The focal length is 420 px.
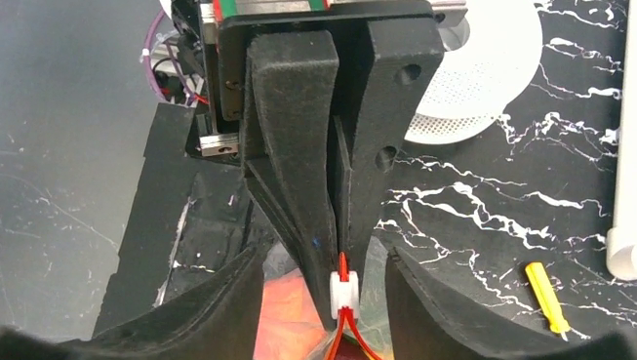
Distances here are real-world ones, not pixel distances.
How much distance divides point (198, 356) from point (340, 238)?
8.8cm

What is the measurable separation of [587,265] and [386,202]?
0.216m

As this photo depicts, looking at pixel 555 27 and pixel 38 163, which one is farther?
pixel 555 27

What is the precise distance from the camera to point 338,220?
15.4cm

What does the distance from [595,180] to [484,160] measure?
12.3cm

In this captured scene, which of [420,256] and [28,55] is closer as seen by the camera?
[420,256]

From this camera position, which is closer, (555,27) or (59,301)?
(59,301)

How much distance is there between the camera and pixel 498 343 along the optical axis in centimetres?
6.4

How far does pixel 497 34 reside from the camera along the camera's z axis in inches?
16.64

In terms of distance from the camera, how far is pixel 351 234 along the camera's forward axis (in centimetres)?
15.4

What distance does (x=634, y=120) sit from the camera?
1.453ft

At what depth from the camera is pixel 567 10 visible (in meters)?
0.512

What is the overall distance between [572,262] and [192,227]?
1.281ft

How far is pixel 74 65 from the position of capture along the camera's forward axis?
19.14 inches

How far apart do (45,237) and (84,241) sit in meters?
0.040

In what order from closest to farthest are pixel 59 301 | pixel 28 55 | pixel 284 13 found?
pixel 284 13 → pixel 59 301 → pixel 28 55

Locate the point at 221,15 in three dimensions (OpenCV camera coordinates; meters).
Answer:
(-0.024, -0.041, 0.108)

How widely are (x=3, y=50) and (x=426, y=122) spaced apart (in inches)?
18.99

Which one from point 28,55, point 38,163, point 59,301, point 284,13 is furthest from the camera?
point 28,55

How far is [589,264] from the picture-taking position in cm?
42.1

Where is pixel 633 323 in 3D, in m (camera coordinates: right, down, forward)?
(0.314, 0.143, 0.404)

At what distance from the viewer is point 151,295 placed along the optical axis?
41.1cm

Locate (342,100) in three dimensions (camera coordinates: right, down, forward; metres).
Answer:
(0.008, -0.024, 0.132)
